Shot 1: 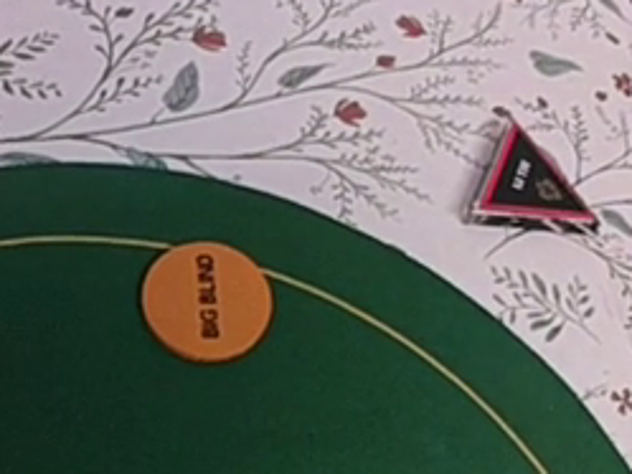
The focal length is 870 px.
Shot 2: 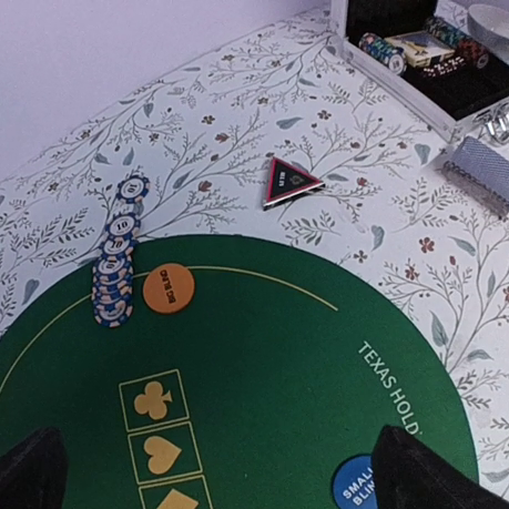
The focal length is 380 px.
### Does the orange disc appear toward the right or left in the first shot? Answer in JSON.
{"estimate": "left"}

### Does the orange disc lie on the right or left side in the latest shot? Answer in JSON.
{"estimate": "left"}

